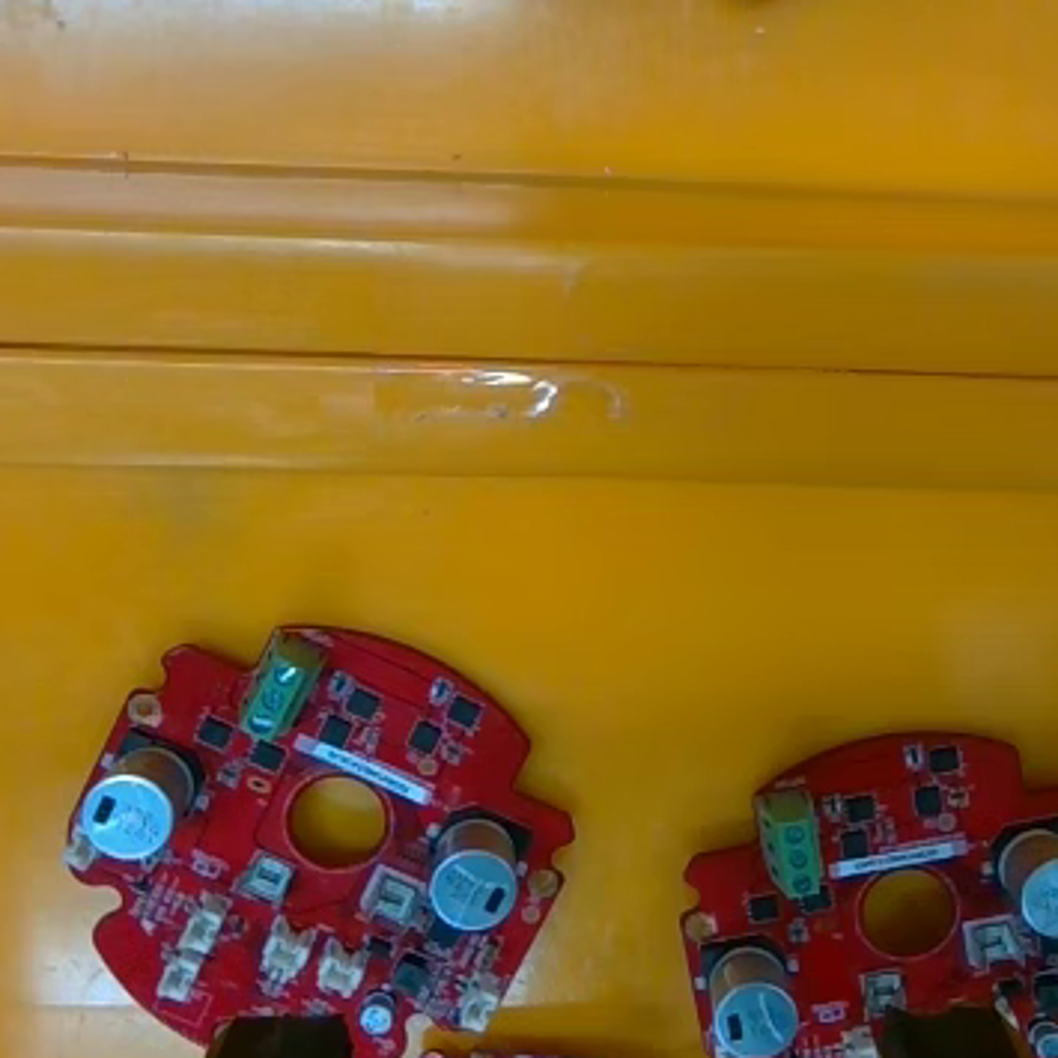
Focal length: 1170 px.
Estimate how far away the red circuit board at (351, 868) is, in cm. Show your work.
Real span ≈ 9.2 cm
Edge pixels: (104, 745), (526, 955)
Span in the image = √((526 - 104)² + (955 - 745)²) = 471 px
Distance from the camera = focal length × real span / span in the image = 1170 × 9.2 / 471 = 22.9 cm
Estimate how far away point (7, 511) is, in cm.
21.5
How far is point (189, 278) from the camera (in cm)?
14.3
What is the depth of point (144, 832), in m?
0.208
